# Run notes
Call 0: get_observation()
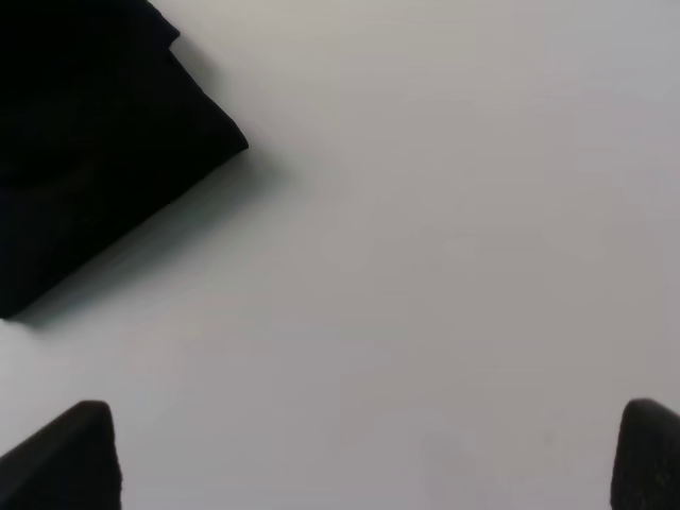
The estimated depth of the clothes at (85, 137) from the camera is 32.0 centimeters.
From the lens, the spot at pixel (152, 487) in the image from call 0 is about 30.0 centimeters away.
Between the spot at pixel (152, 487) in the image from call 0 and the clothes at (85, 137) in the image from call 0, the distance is 17.2 centimeters.
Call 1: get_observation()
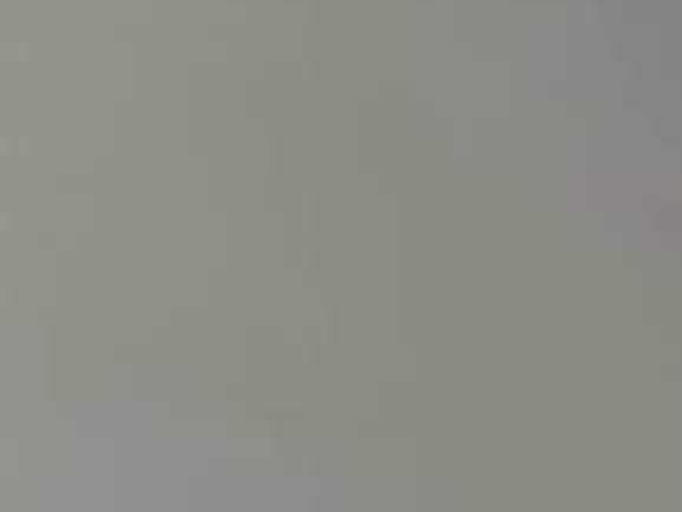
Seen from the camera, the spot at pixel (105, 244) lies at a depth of 51.2 centimeters.
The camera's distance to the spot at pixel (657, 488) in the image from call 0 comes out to 10.3 centimeters.
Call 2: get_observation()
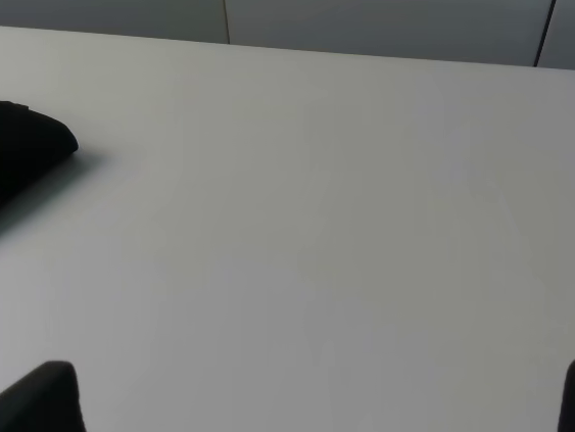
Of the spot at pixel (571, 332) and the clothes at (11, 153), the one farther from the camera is the clothes at (11, 153).
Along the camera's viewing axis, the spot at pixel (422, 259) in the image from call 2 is 44.8 centimeters out.
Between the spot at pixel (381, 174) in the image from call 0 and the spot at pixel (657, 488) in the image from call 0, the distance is 24.8 centimeters.
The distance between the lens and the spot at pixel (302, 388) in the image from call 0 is 31.0 centimeters.
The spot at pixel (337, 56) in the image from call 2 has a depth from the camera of 64.2 centimeters.
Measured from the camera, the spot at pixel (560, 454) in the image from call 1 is 43.8 centimeters away.
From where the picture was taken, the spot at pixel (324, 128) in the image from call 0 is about 34.0 centimeters away.
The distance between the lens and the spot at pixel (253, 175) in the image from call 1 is 53.7 centimeters.
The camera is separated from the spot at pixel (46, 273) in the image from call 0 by 32.3 centimeters.
